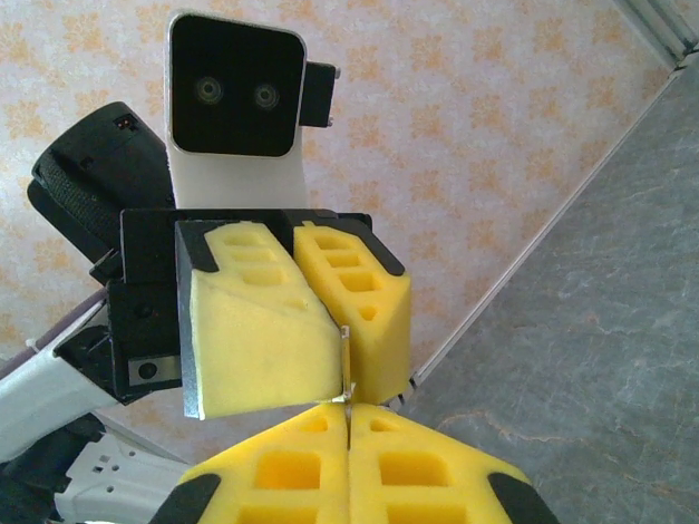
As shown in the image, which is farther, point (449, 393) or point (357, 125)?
point (357, 125)

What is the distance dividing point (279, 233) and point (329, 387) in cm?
7.5

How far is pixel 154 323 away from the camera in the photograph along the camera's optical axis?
0.500ft

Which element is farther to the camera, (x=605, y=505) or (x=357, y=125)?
(x=357, y=125)

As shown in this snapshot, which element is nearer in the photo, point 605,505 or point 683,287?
point 605,505

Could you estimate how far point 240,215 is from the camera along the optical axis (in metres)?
0.152

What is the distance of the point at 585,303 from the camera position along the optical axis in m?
0.466

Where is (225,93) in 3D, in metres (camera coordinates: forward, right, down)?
(0.144, -0.041, -0.056)

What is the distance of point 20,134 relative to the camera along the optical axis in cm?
57.7

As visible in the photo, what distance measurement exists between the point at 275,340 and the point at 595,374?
40.7 cm

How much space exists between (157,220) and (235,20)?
6.8cm

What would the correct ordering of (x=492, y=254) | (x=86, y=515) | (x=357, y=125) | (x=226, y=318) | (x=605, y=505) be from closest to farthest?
1. (x=226, y=318)
2. (x=605, y=505)
3. (x=86, y=515)
4. (x=357, y=125)
5. (x=492, y=254)

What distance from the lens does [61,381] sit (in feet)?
0.968

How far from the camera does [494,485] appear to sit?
0.198ft

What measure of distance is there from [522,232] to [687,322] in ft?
1.178

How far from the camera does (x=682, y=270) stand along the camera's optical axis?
0.394 meters

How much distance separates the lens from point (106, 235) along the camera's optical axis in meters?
0.212

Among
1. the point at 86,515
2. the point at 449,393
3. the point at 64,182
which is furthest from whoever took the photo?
the point at 449,393

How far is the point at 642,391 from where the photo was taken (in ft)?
1.164

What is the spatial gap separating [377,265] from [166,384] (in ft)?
0.312

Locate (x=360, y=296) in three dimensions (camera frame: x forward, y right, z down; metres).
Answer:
(0.106, 0.003, 0.008)

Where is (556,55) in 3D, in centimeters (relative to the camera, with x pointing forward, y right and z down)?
(64.8, 31.2, -31.2)

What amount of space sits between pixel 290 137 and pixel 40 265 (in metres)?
0.622
